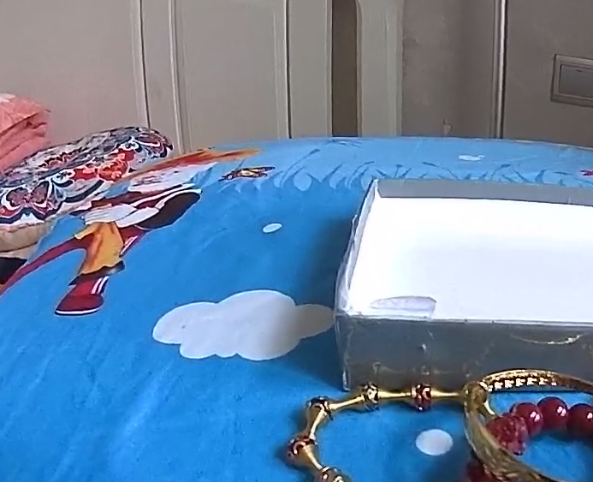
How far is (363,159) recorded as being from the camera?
0.489 meters

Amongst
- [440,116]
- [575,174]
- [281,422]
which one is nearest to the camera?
[281,422]

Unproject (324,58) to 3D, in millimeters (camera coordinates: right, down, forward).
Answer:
(35, -321, 894)

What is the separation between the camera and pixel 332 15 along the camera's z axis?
87.2 centimetres

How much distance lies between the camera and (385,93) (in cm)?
86.1

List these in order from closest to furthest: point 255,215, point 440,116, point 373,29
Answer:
point 255,215 → point 373,29 → point 440,116

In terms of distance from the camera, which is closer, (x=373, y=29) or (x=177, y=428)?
(x=177, y=428)

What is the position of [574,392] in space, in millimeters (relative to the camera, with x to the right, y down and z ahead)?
(102, 54, 169)

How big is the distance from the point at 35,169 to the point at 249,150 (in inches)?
16.62

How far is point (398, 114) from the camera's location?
2.901ft

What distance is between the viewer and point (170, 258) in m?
0.329

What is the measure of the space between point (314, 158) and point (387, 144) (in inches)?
3.37

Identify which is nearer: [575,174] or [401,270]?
[401,270]

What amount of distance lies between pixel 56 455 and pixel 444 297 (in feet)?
0.605

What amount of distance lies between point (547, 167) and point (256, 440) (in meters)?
0.402

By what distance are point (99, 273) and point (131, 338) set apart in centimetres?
9.6

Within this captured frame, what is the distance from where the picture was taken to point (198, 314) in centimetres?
25.9

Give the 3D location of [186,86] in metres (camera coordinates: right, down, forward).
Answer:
(-0.225, -0.307, 1.005)

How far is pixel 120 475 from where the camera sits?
163 mm

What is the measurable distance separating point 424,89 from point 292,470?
841 millimetres

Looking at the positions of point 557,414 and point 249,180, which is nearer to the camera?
point 557,414

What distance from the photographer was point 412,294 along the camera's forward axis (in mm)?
248

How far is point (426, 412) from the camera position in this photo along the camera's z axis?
17.4 centimetres
